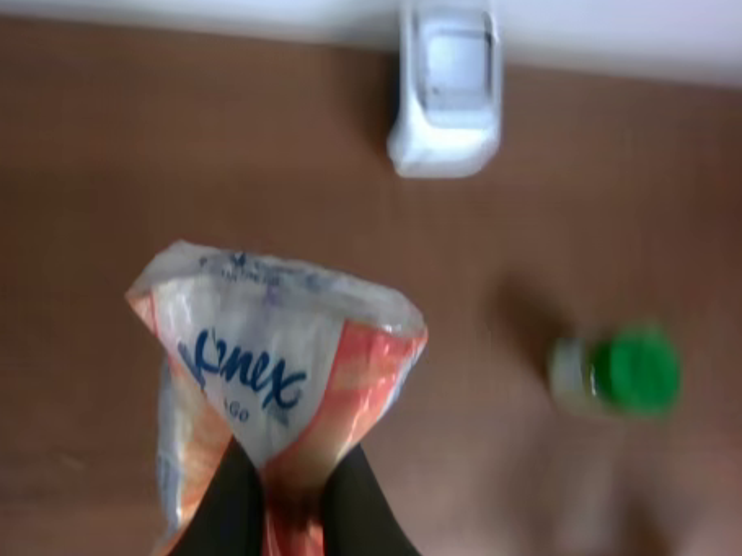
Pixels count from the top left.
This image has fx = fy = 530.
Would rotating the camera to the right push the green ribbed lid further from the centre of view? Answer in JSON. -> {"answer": "no"}
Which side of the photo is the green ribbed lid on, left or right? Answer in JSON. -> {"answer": "right"}
